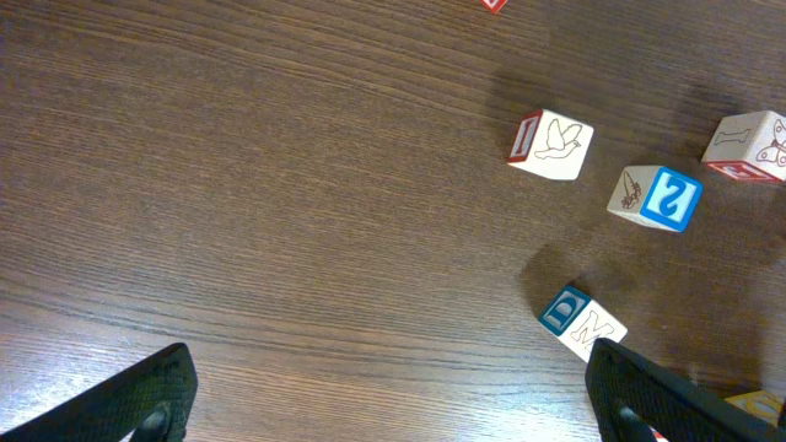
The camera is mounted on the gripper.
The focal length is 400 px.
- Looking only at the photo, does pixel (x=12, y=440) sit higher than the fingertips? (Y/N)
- N
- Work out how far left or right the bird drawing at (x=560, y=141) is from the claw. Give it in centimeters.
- 8.9 centimeters to the right
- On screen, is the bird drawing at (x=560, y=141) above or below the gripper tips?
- above
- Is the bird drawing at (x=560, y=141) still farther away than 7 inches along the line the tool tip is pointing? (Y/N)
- N
